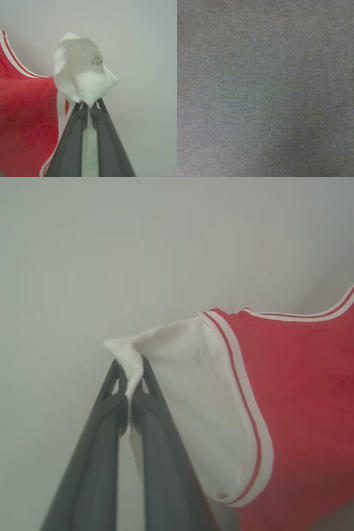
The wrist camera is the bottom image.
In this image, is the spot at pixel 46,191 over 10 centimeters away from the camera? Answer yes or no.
Yes.
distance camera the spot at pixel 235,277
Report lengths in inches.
12.1
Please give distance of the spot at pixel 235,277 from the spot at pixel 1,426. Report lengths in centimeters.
35.2
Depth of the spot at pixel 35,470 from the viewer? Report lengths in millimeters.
314
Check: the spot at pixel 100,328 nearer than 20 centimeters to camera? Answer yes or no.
No.
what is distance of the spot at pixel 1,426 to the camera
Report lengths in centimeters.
27.6
